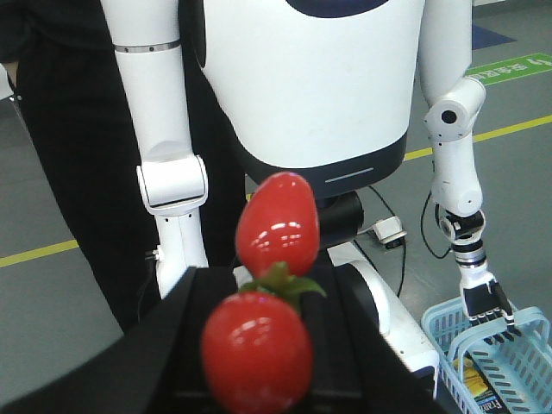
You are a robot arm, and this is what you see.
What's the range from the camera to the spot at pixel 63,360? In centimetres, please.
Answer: About 137.0 cm
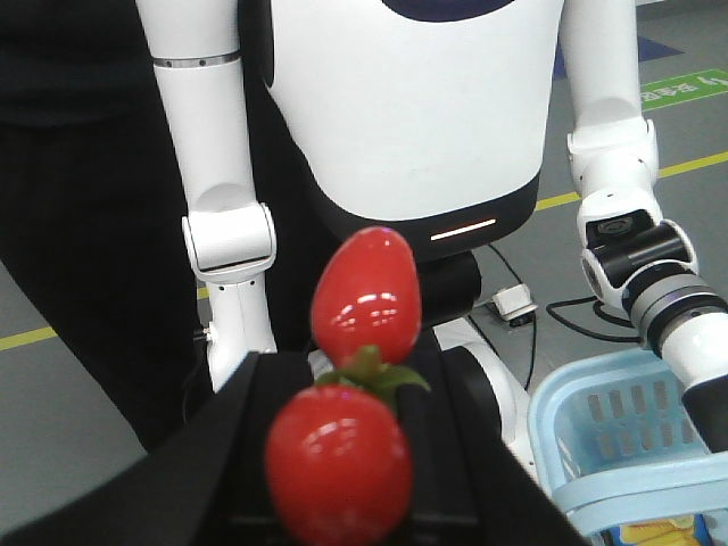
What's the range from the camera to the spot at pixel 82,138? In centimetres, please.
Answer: About 64.7 cm
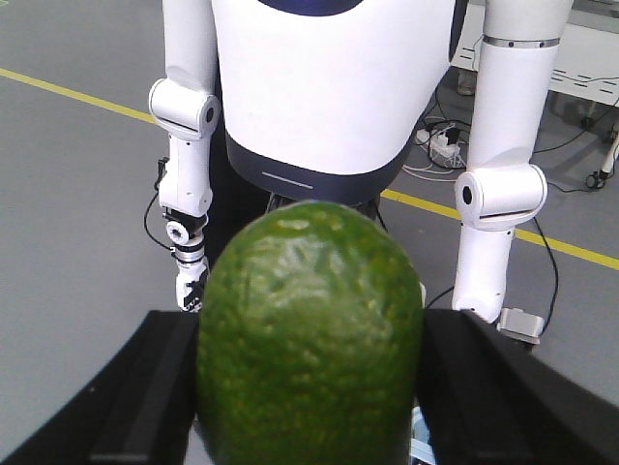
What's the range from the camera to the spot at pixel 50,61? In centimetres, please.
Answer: About 279.3 cm
